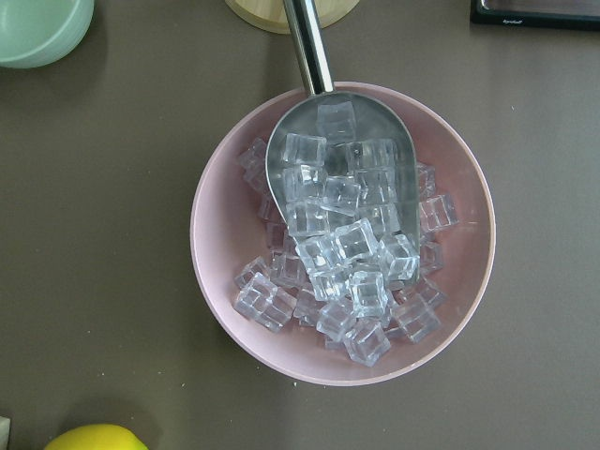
the spot at pixel [198, 368] range from camera: 382 millimetres
farther of the spot at pixel [180, 239] and the spot at pixel [427, 190]: The spot at pixel [180, 239]
closer to camera (the spot at pixel [323, 102] vs the spot at pixel [209, 391]): The spot at pixel [323, 102]
the spot at pixel [81, 417] depth value: 385 millimetres
